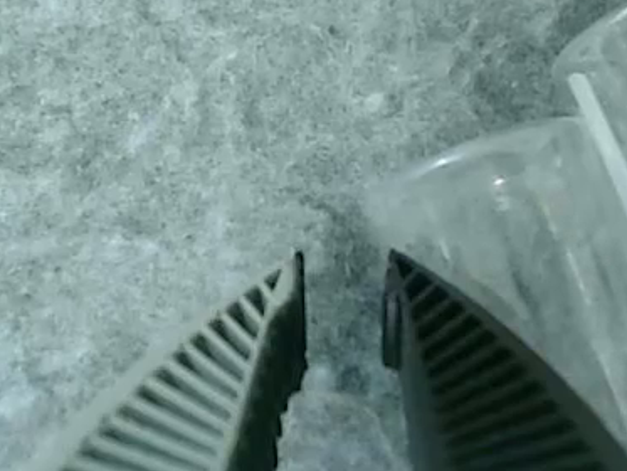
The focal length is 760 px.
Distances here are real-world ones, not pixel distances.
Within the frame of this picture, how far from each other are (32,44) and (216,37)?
0.141ft

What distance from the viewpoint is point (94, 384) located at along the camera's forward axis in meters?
0.168

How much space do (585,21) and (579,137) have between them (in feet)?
0.101

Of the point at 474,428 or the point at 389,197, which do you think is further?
the point at 389,197

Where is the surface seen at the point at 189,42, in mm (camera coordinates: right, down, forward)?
(-29, -45, 178)

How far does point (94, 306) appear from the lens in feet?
0.551

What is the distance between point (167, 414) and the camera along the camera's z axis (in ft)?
0.318

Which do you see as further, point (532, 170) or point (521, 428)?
point (532, 170)

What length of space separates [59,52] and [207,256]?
0.061 metres

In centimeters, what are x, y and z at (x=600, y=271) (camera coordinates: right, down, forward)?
(6.2, 0.8, 15.9)

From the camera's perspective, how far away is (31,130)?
17.8 cm

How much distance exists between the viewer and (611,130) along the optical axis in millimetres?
164

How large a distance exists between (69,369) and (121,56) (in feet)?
0.233

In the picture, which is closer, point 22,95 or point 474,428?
point 474,428

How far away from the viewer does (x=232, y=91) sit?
0.174 m

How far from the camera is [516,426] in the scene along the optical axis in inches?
3.77

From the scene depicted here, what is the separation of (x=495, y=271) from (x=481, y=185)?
0.020m

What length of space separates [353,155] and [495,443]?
0.091m

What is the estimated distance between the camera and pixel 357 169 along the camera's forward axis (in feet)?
0.564

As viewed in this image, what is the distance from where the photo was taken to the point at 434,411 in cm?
10.1

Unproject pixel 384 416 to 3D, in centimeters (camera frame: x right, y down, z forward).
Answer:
(1.5, 3.8, 16.1)
